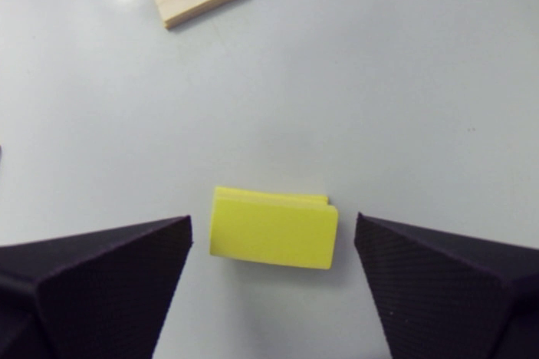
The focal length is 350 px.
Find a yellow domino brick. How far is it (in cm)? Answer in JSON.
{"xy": [274, 228], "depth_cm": 11.9}
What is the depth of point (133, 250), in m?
0.079
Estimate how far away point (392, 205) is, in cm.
13.4
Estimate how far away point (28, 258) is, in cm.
5.4
